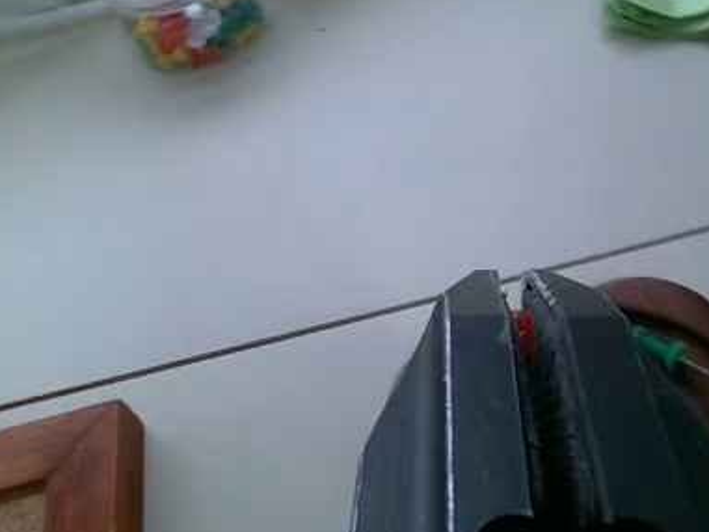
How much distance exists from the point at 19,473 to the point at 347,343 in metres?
0.086

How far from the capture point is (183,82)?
28.5 centimetres

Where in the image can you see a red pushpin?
(525, 333)

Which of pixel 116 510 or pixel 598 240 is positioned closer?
pixel 116 510

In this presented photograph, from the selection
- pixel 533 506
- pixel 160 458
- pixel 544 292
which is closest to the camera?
pixel 533 506

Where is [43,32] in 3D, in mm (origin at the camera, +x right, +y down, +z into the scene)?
(-140, -106, 334)

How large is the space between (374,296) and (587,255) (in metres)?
0.058

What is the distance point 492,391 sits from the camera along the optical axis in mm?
65

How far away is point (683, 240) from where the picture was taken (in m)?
0.189

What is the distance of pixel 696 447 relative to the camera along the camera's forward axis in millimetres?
65

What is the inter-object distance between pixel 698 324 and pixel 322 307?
96 mm

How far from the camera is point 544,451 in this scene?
6.6cm

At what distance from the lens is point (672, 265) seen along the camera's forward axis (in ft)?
0.608

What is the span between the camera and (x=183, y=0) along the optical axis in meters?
0.280

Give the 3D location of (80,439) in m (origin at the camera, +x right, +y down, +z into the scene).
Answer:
(-0.068, 0.043, 0.185)

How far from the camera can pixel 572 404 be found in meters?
0.066

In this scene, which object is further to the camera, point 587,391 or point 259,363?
point 259,363

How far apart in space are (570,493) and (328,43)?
248 millimetres
